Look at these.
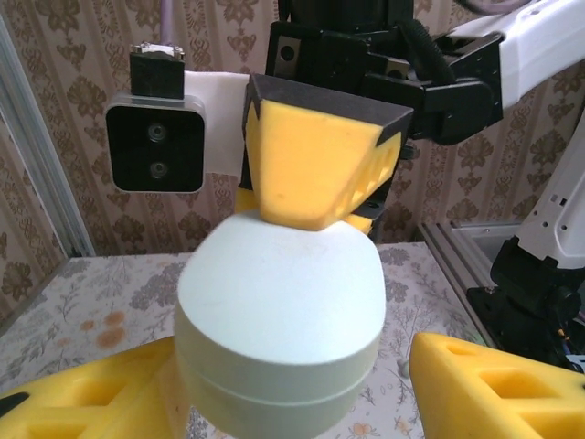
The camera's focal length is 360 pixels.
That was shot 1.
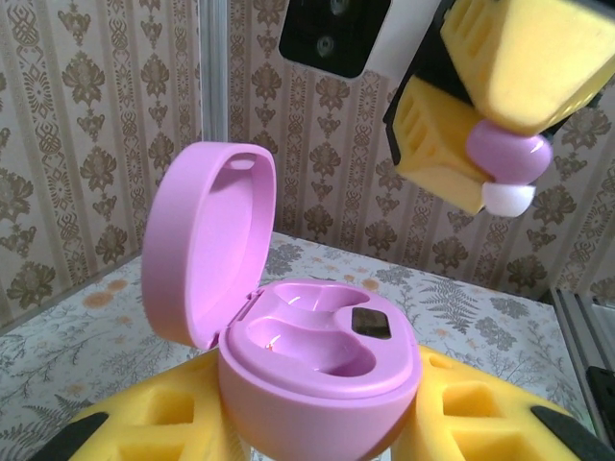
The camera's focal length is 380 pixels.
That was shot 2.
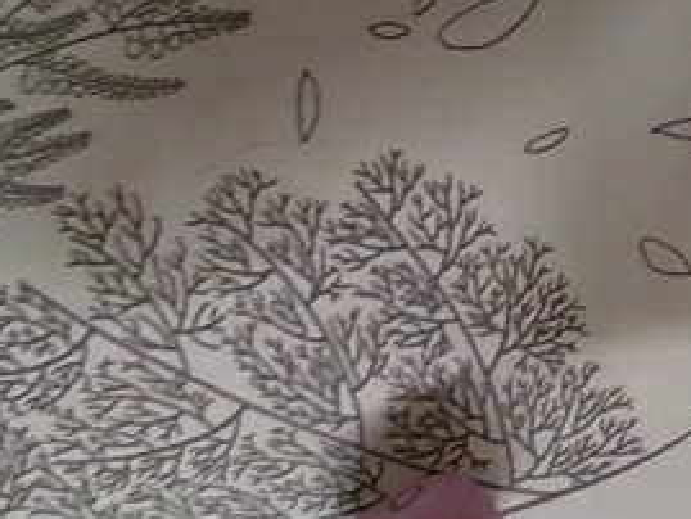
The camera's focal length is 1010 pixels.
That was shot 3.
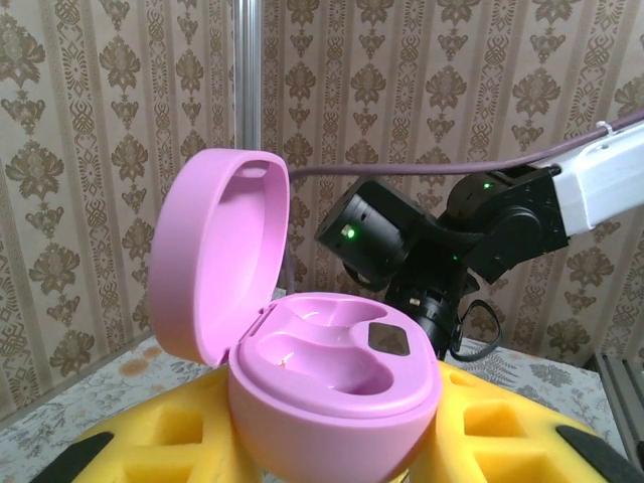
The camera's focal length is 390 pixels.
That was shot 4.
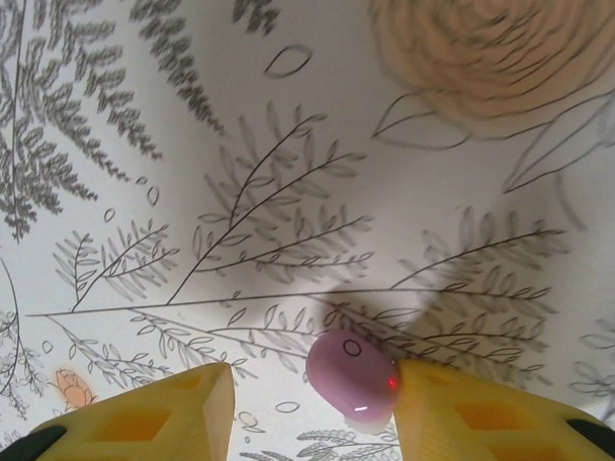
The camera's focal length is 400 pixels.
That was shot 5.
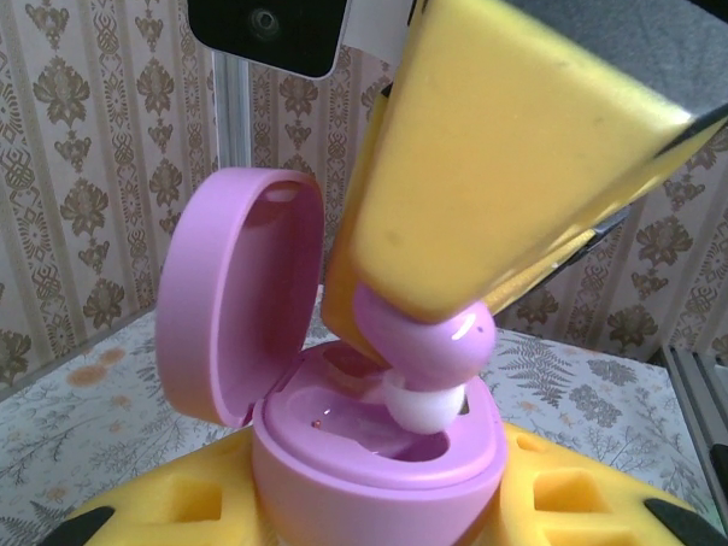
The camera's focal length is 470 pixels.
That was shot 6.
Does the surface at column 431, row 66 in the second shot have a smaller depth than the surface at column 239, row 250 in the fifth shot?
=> No.
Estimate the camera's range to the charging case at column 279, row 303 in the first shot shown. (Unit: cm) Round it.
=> 6 centimeters.
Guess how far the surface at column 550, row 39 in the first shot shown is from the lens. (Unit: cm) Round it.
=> 25 centimeters.
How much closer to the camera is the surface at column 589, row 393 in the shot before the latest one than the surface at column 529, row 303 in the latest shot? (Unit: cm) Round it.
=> 66 centimeters.
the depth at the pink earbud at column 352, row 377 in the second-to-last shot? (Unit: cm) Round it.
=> 9 centimeters.
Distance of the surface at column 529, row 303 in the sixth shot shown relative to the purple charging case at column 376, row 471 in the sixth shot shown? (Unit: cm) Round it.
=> 73 centimeters.
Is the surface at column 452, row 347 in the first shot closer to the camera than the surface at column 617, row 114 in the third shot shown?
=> Yes.
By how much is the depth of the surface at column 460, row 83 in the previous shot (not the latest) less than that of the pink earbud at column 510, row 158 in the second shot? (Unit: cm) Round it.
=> 3 centimeters.
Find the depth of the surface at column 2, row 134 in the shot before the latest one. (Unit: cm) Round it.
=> 10 centimeters.
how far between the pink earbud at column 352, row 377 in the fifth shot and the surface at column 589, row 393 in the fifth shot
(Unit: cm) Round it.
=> 5 centimeters.
